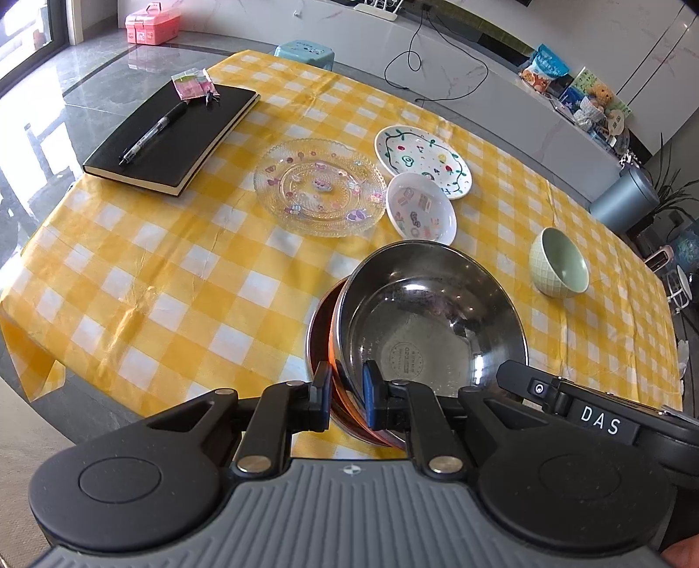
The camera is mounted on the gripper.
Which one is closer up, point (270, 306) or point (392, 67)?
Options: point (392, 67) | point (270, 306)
point (270, 306)
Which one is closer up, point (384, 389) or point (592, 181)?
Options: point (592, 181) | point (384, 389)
point (384, 389)
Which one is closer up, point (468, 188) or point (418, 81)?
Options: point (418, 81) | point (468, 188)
point (468, 188)
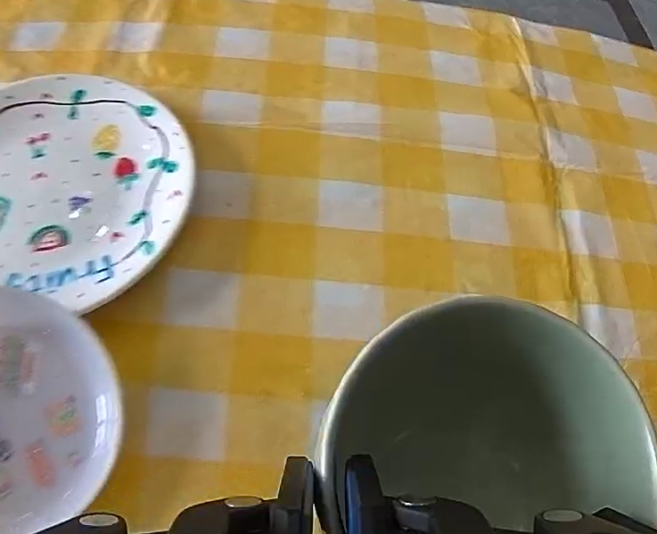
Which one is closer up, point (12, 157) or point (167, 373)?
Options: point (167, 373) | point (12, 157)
point (167, 373)
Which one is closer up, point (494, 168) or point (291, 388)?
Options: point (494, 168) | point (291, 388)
point (291, 388)
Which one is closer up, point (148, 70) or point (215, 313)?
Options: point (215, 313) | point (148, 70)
point (215, 313)
